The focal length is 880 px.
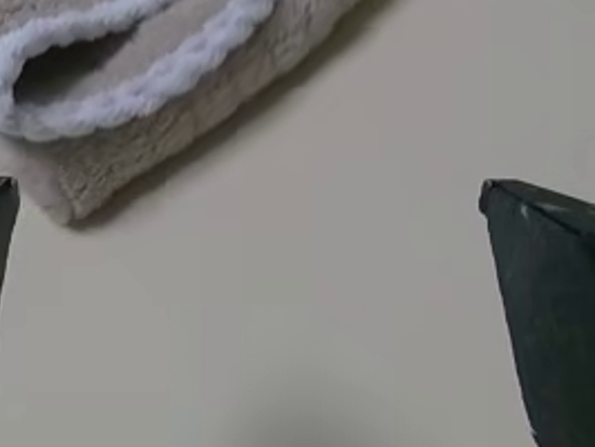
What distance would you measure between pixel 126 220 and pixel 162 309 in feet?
0.101

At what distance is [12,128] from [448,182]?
10.9 centimetres

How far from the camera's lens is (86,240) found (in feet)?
0.732

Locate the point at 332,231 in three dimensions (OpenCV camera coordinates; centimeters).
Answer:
(0.8, 0.2, 21.5)

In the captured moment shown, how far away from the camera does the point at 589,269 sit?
101 millimetres

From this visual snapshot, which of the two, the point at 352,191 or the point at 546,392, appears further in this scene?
the point at 352,191

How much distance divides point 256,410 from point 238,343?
0.017m

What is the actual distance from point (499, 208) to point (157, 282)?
0.354 feet

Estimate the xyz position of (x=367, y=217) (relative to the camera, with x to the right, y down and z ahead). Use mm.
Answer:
(16, -2, 216)

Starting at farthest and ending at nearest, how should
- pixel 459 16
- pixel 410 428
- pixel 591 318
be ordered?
pixel 459 16
pixel 410 428
pixel 591 318

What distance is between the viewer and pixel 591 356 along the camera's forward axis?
0.099 m

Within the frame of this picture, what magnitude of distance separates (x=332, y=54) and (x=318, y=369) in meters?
0.102

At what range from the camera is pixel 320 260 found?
0.210m

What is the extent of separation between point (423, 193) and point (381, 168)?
13 mm

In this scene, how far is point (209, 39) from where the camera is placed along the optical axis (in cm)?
23.5

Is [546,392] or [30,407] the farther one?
[30,407]

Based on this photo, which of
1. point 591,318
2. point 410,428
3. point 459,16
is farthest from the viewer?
point 459,16

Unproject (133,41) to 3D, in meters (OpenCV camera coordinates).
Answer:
(-0.045, -0.050, 0.236)

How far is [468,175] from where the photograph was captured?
0.221 metres

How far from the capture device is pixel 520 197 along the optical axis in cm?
11.9

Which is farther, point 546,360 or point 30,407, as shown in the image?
point 30,407

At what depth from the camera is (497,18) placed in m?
0.256

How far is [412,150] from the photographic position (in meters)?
0.228
